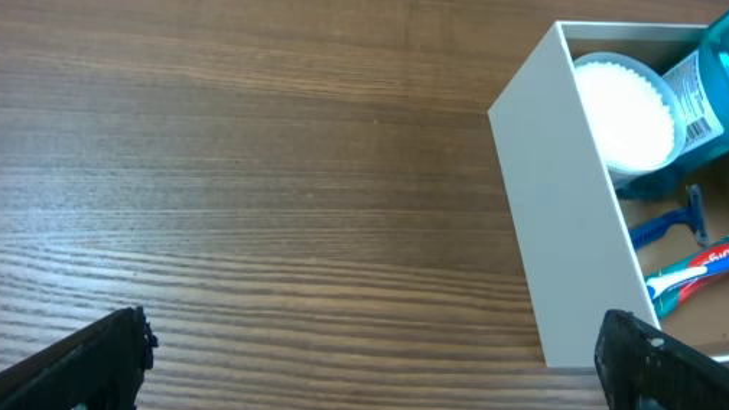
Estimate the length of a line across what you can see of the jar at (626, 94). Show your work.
Actual size ≈ 7.7 cm
Edge pixels: (611, 53), (655, 170)
Apparent size = √((655 − 611)² + (170 − 53)²) = 125 px
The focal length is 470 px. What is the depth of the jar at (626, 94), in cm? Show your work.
Depth = focal length × actual size ÷ apparent size = 470 × 7.7 ÷ 125 = 29.0 cm
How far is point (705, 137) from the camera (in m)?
0.278
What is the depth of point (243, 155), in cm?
31.2
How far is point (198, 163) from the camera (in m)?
0.305
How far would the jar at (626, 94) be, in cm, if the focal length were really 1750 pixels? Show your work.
Depth = focal length × actual size ÷ apparent size = 1750 × 7.7 ÷ 125 = 107.8 cm
